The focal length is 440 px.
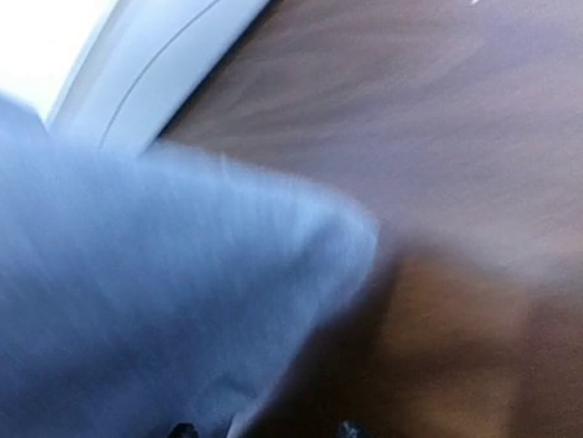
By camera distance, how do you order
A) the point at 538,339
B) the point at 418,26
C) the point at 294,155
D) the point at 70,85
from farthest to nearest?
the point at 70,85
the point at 294,155
the point at 418,26
the point at 538,339

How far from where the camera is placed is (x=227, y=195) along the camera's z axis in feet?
0.310

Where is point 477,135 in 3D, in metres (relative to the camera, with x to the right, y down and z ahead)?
(0.047, -0.021, 0.104)

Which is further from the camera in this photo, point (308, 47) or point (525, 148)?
point (308, 47)

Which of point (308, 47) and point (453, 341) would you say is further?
point (308, 47)

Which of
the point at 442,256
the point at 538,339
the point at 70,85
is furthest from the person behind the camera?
the point at 70,85

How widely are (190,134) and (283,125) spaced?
0.315 feet

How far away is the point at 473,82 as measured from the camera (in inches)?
4.27

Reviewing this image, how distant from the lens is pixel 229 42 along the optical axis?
0.772 feet

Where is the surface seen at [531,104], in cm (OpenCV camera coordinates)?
(5.8, -2.7, 9.3)

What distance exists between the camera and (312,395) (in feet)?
0.386

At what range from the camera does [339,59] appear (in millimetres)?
159

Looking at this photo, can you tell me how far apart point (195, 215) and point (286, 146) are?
0.083 meters

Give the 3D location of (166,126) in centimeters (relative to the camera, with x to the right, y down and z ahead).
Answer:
(-8.6, -6.4, 29.1)

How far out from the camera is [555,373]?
0.236 feet

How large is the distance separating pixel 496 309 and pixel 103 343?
0.276ft

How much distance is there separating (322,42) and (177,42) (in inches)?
3.58

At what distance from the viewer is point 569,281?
76 mm

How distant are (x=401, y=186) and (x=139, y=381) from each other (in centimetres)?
8.4

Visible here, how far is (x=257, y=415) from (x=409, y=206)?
79 mm

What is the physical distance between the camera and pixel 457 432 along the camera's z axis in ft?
0.272

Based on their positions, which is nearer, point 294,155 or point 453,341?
point 453,341

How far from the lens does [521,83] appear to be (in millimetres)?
97
